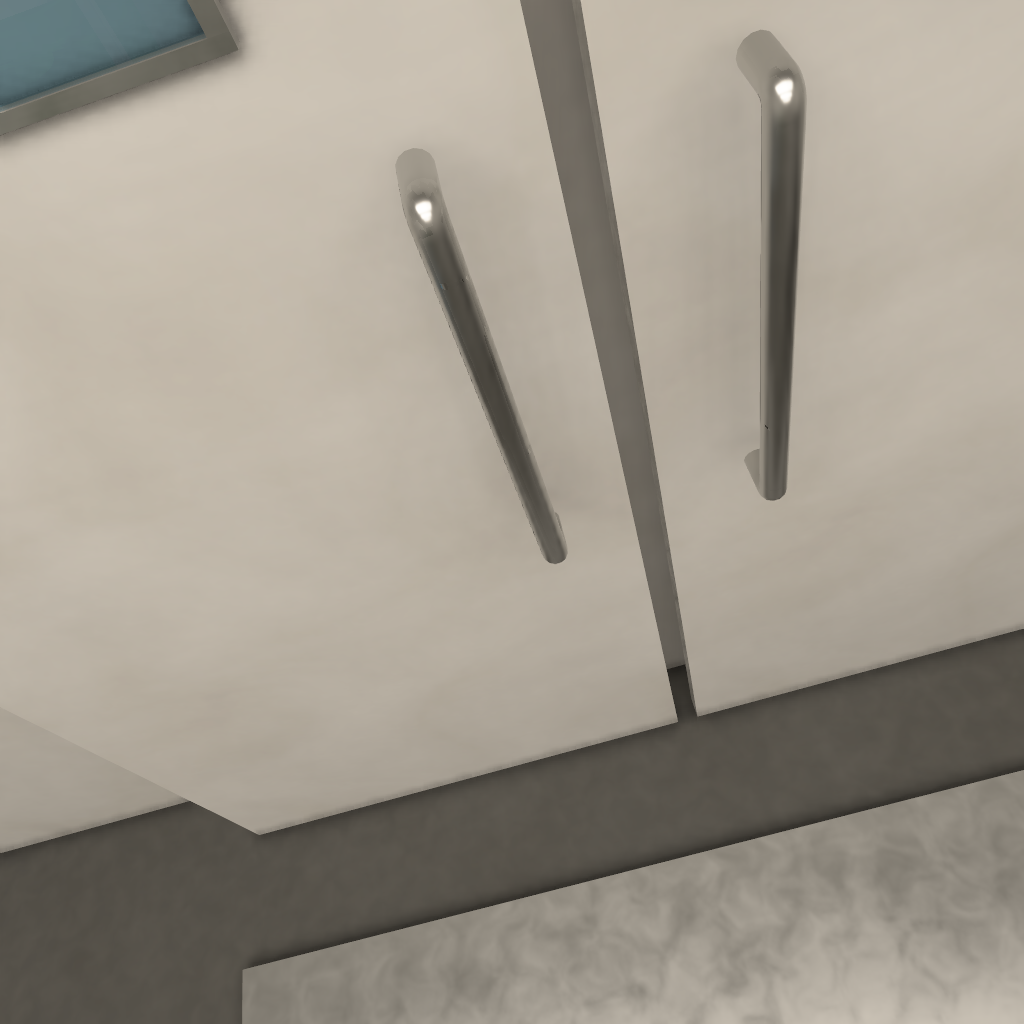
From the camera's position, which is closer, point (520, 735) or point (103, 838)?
point (520, 735)

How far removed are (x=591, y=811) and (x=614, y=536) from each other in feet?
2.511

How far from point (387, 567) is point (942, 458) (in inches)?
29.05

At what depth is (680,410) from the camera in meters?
0.926

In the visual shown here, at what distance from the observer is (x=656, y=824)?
159.2 centimetres

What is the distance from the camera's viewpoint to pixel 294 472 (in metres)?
0.891

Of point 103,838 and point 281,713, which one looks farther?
point 103,838

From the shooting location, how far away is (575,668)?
140.3cm

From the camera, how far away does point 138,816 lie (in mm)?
1859

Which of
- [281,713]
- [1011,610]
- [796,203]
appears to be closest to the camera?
[796,203]

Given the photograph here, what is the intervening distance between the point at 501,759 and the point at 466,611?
605 millimetres

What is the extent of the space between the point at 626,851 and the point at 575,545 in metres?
0.773

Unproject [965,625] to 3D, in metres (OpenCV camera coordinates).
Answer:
(0.847, 0.212, 1.564)

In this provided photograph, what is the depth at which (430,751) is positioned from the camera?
1.575 metres

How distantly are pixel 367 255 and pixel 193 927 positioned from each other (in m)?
1.542

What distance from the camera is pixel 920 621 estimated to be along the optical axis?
1511 millimetres

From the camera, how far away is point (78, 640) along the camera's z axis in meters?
1.068

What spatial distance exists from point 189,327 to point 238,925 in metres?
1.397

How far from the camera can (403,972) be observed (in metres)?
1.526

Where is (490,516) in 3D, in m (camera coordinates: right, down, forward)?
(-0.026, 0.005, 1.018)

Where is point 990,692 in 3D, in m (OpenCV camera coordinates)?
(0.903, 0.341, 1.580)

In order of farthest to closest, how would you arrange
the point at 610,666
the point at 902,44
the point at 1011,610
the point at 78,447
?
the point at 1011,610
the point at 610,666
the point at 78,447
the point at 902,44
